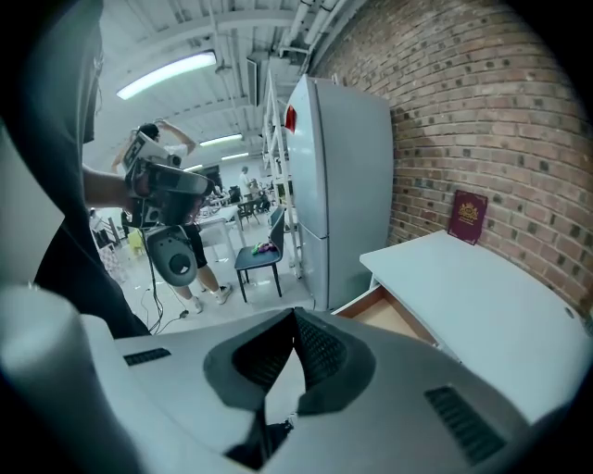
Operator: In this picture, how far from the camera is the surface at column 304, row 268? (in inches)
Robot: Close to 51.5 in.
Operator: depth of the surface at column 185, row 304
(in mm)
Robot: The surface at column 185, row 304 sits about 1168 mm away.
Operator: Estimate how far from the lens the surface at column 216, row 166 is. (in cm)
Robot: 349.4 cm or so.
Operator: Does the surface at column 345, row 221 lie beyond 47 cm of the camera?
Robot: Yes.
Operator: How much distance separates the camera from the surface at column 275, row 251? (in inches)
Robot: Approximately 46.8 in.
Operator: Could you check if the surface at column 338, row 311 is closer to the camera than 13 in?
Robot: No.
